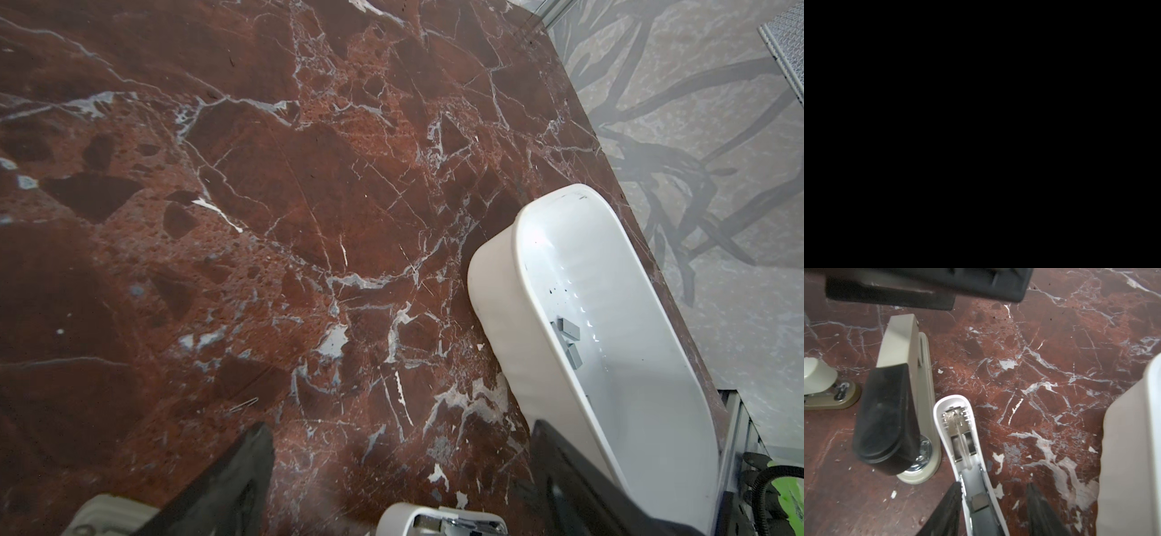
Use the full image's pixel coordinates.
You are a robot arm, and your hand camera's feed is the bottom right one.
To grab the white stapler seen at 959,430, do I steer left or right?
Pretty sure it's left.
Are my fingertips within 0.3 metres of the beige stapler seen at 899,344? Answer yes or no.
yes
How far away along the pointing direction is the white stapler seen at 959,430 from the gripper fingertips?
1.3 inches forward.
